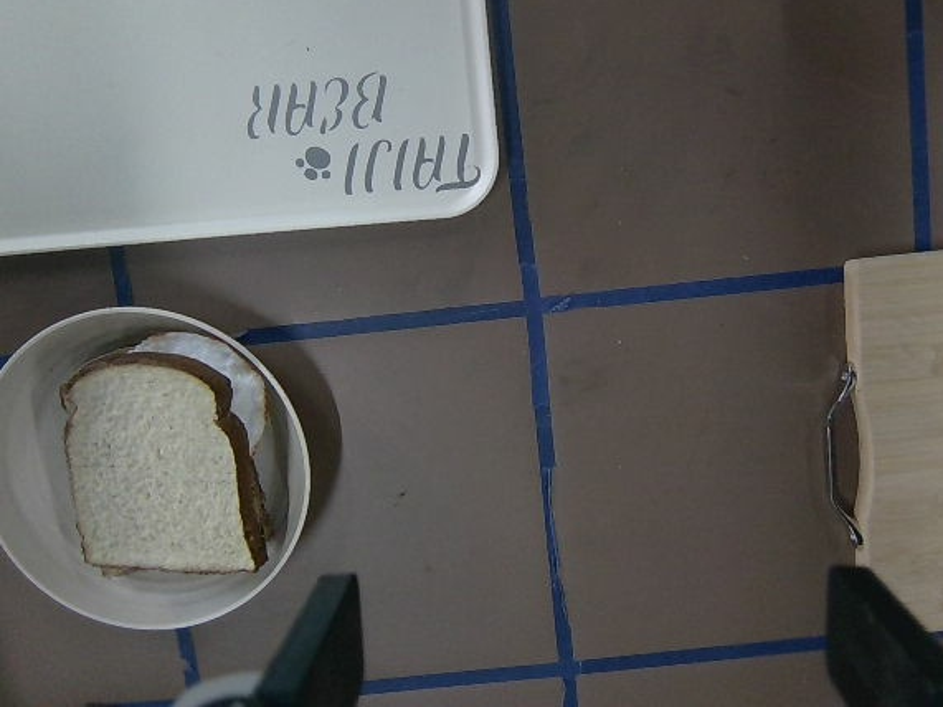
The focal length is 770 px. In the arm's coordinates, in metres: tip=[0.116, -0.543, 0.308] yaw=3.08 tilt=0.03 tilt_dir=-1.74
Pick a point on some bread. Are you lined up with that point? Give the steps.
Bread: pixel (162, 474)
Spot straight below the gripper: (551, 365)
Error right in the image ≈ -0.223 m
Error up in the image ≈ -0.053 m
Image right, in the arm's axes = (cos(yaw), sin(yaw)) = (cos(3.08), sin(3.08)) = (-0.998, 0.062)
Image up, in the arm's axes = (-sin(yaw), cos(yaw)) = (-0.062, -0.998)
Move = error right * image right + error up * image up = -0.223 * (-0.998, 0.062) + (-0.053) * (-0.062, -0.998) = (0.226, 0.039) m
Goal = tip + move = (0.116, -0.543) + (0.226, 0.039) = (0.342, -0.504) m
Distance to move = sqrt(0.226^2 + 0.039^2) = 0.229 m
Lined up (within 0.02 m)? 0.229 >= 0.02, so no
